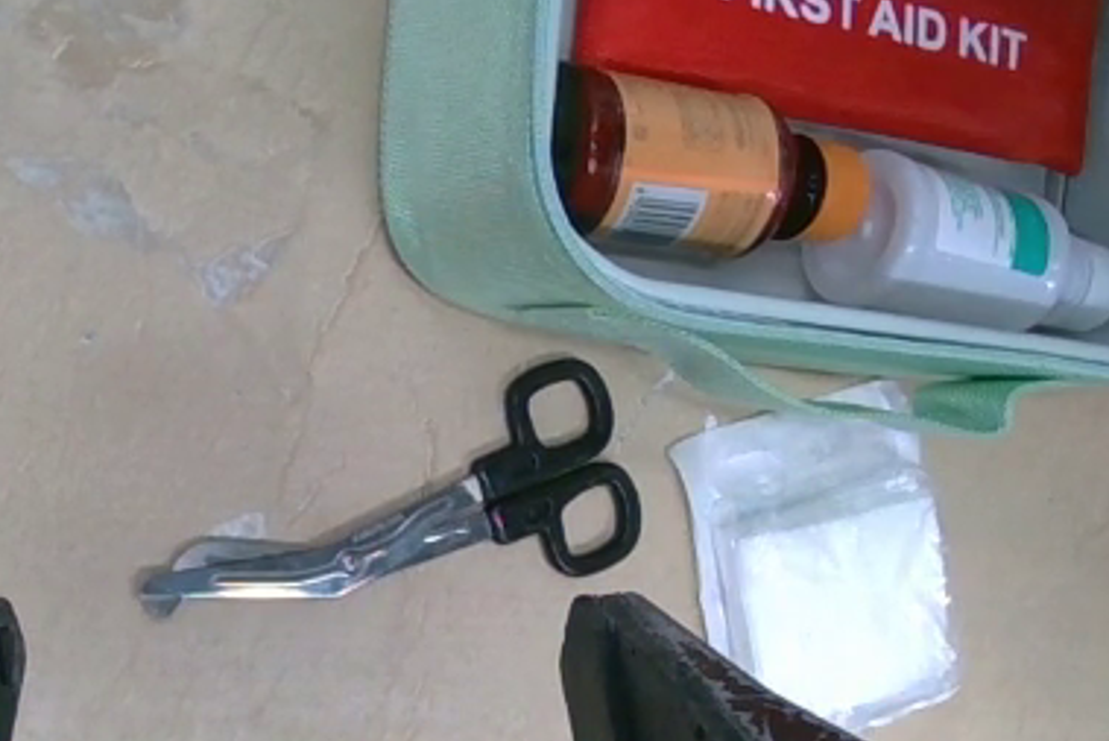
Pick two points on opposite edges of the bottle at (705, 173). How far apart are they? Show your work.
Real size ≈ 4.2 cm
Endpoints: (692, 257), (719, 96)
Size in pixels = √((719 − 692)² + (257 − 96)²) = 163 px
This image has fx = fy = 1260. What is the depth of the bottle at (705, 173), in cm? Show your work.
Distance from the camera = focal length × real size ÷ size in pixels = 1260 × 4.2 ÷ 163 = 32.5 cm
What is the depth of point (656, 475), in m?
0.378
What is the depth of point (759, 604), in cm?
38.0
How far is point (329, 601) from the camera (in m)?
0.340
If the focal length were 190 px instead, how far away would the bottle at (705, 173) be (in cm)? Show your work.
Distance from the camera = focal length × real size ÷ size in pixels = 190 × 4.2 ÷ 163 = 4.9 cm
